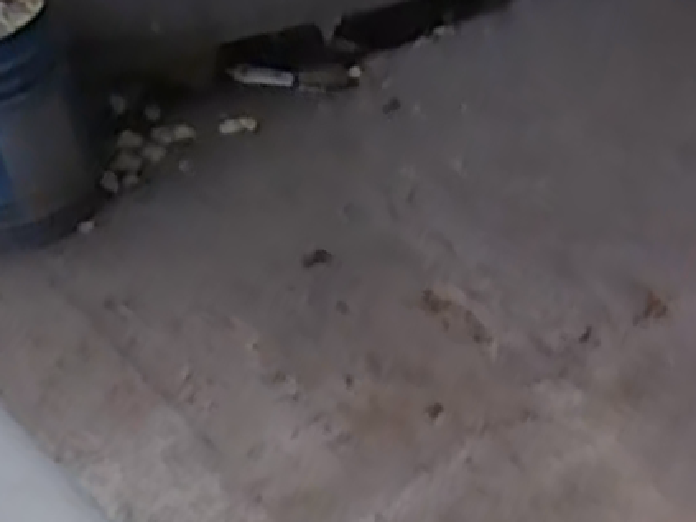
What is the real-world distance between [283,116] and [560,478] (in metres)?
1.001

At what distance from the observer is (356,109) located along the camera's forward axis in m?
2.022

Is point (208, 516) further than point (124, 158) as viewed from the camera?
No

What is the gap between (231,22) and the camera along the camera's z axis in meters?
2.178

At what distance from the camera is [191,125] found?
214.3 centimetres

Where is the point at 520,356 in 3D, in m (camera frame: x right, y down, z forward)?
(0.244, 0.135, 1.538)

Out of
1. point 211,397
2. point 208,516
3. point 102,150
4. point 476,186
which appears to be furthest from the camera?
point 102,150

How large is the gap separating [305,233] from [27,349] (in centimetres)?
45.5

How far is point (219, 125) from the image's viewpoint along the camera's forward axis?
2.129 m

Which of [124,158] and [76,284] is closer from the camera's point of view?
[76,284]

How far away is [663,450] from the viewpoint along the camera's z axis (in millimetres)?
1384

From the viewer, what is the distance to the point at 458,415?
1.475 meters

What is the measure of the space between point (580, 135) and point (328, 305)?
54.5 centimetres

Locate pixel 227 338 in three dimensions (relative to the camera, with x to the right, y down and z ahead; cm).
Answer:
(-17.5, 11.6, 166.5)

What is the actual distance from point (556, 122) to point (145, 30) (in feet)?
2.558

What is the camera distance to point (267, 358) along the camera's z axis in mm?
1622

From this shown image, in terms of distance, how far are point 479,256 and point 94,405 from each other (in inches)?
24.22

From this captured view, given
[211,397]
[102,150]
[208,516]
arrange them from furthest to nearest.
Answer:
1. [102,150]
2. [211,397]
3. [208,516]

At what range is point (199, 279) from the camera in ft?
5.915

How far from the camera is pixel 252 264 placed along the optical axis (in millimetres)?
1793

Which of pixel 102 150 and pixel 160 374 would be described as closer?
pixel 160 374

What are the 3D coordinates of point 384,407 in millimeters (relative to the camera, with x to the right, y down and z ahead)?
(50, 200, 1499)

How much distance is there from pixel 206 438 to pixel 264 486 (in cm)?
16.2
